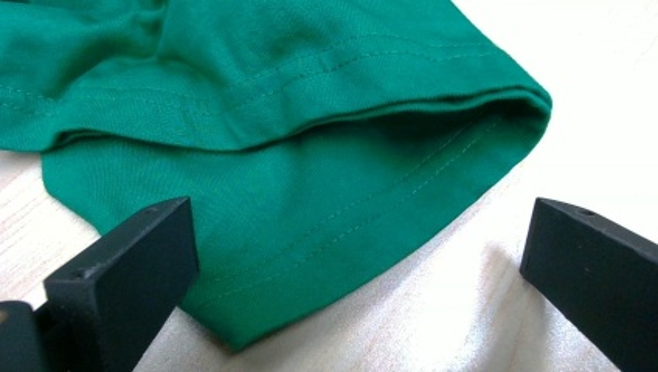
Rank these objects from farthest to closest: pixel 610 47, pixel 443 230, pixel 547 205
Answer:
pixel 610 47
pixel 443 230
pixel 547 205

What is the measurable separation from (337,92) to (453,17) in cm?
4.5

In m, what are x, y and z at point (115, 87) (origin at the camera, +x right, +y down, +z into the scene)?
(-0.066, -0.031, 0.104)

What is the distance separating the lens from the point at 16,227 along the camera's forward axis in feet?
0.35

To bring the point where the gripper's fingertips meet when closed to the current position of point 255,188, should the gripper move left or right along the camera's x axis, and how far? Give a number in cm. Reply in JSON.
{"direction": "left", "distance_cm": 3.0}

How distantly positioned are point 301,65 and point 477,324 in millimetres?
86

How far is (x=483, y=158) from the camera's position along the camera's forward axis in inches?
3.79

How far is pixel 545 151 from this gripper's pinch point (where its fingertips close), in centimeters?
6.8

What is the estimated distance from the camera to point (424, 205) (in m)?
0.09

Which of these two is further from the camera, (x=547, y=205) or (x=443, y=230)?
(x=443, y=230)

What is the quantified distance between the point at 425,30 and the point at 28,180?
0.454 ft

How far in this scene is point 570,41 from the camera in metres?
0.14

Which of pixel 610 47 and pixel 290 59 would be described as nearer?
pixel 290 59

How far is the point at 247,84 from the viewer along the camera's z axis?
0.10m

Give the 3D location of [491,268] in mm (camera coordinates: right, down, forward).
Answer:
(47, 24, 97)

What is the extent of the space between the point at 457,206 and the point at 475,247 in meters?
0.02

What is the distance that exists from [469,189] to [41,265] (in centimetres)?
12.8

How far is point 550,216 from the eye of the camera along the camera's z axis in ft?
0.24

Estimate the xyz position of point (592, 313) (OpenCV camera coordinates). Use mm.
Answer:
(55, 27, 70)

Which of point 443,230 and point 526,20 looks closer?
point 443,230

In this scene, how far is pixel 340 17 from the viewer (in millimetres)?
91

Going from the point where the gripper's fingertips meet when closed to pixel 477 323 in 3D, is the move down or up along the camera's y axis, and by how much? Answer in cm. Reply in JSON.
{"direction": "down", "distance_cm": 3.0}

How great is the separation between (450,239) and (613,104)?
87 mm

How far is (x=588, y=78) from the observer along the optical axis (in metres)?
0.13

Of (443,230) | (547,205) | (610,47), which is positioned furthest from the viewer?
(610,47)

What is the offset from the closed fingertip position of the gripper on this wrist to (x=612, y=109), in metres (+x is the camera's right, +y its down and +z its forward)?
(0.095, -0.036, 0.009)

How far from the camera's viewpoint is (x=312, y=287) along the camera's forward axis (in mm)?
83
